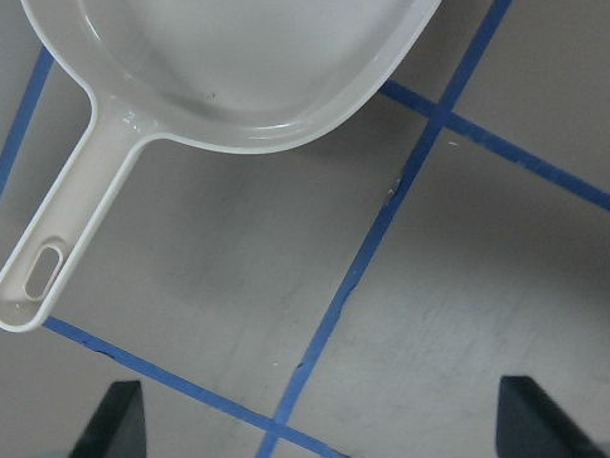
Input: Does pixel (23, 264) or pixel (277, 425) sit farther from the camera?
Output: pixel (277, 425)
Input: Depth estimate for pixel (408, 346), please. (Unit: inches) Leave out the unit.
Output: 15.1
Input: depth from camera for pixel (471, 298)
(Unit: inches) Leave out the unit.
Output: 14.9
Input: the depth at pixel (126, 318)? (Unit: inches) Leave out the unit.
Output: 15.0
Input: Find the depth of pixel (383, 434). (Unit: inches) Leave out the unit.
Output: 15.5
